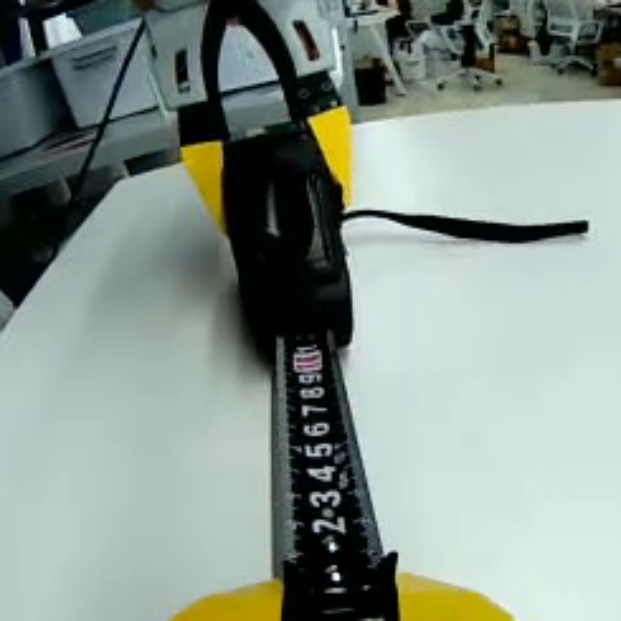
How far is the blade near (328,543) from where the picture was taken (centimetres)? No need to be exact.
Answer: 13 centimetres
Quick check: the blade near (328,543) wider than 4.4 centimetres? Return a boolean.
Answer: false
